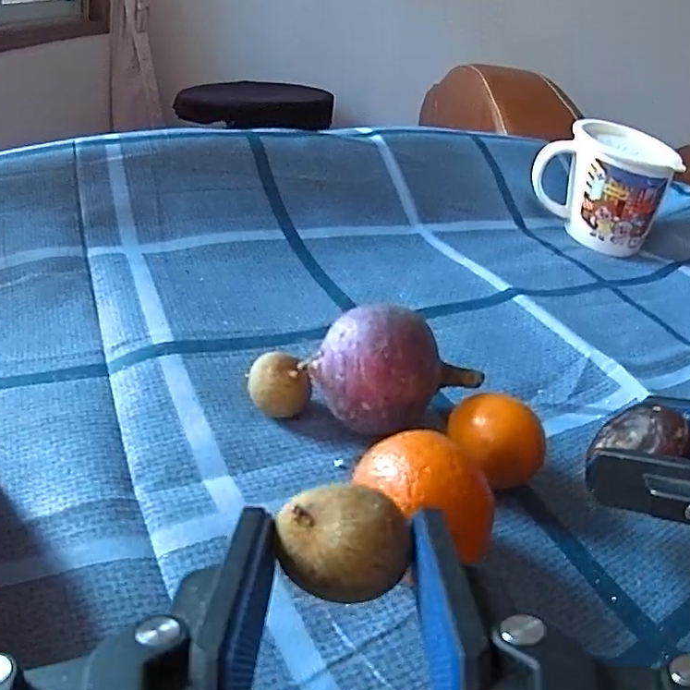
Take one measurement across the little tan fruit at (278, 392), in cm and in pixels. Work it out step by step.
Actual span ≈ 2.7 cm
Opposite edges: (278, 351), (278, 419)
Span in the image = 419 - 351 = 68 px
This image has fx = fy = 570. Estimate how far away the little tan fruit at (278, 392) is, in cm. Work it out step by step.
Distance from the camera = focal length · actual span / span in the image = 570 · 2.7 / 68 = 22.6 cm
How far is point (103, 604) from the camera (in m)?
0.150
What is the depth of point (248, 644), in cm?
8.6
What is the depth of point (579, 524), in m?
0.196
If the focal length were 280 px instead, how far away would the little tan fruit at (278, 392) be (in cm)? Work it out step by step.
Distance from the camera = focal length · actual span / span in the image = 280 · 2.7 / 68 = 11.1 cm
